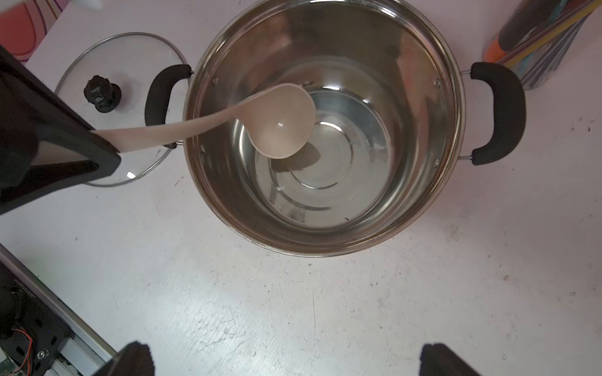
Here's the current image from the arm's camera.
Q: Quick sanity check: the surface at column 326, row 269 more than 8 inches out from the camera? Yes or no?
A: Yes
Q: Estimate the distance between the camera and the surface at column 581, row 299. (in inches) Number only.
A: 12.2
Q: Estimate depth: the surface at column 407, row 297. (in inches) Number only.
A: 13.0
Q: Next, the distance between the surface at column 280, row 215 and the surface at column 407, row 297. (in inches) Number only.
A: 7.1
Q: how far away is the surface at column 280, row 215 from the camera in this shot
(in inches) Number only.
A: 14.5
